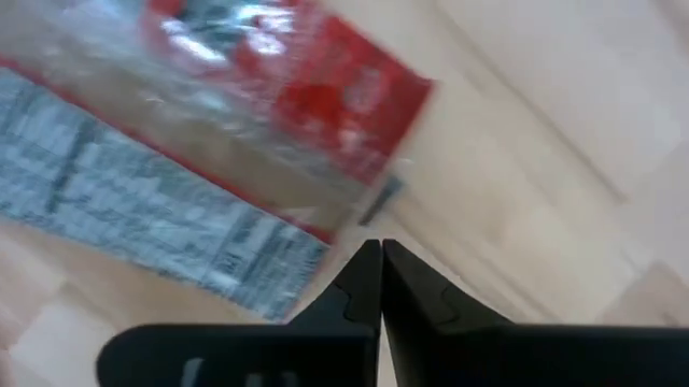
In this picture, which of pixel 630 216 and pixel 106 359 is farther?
pixel 630 216

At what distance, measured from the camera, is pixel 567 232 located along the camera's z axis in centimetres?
14.7

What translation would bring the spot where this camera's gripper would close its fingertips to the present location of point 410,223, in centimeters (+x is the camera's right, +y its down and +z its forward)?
(1.5, -0.7, 3.6)

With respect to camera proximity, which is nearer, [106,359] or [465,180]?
[106,359]

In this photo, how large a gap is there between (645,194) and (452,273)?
88mm

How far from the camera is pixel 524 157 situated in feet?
0.468

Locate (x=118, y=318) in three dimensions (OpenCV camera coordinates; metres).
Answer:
(-0.098, 0.052, 0.147)

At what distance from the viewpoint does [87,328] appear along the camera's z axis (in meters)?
0.147

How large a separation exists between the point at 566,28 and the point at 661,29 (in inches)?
1.49

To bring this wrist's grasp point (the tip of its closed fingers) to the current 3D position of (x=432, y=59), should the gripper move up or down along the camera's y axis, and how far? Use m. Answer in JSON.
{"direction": "up", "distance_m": 0.072}

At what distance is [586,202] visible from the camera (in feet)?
0.479

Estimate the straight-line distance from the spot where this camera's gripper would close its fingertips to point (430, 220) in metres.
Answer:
0.043

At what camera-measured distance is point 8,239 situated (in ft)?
0.463

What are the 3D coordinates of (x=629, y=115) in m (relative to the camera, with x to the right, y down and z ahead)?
(0.115, -0.033, 0.142)

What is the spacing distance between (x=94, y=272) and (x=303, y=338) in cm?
15.1

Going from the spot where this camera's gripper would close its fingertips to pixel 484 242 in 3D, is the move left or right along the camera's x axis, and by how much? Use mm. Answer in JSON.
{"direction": "right", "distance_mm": 47}

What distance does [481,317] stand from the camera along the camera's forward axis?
2.39 inches

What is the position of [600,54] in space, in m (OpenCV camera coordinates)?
(0.100, -0.056, 0.138)

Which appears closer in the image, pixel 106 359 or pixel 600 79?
pixel 106 359

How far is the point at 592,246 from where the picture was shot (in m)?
0.148

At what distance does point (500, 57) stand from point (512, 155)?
0.129 feet

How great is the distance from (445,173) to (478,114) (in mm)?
27

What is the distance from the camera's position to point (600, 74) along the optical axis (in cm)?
13.9

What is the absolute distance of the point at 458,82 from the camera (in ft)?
0.453

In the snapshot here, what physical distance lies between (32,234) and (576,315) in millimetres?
232
